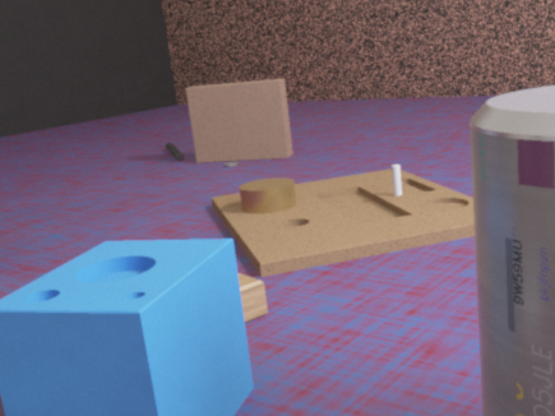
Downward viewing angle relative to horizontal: 13 degrees
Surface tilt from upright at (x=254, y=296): 0 degrees
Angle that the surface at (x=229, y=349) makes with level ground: 90 degrees
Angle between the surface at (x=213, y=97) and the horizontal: 90 degrees
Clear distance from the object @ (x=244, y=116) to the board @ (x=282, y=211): 179mm
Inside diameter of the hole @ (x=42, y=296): 10mm
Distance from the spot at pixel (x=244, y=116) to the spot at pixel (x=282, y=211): 294mm
